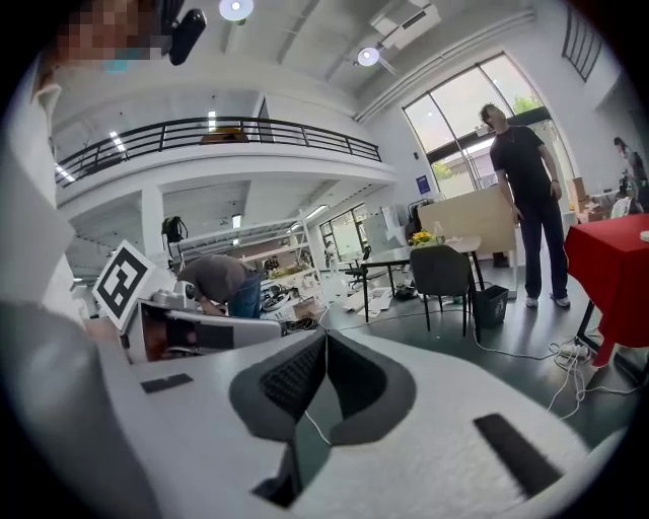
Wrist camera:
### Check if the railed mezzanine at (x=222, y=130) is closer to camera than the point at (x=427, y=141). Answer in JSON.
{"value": true}

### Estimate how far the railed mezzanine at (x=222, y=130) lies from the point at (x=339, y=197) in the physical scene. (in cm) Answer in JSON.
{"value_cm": 403.2}

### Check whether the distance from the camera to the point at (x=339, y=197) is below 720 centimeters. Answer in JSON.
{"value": true}

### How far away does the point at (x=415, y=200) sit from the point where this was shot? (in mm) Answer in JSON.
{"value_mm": 3763}

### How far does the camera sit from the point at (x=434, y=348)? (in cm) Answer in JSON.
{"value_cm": 97.6}

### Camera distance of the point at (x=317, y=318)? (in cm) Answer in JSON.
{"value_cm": 223.0}

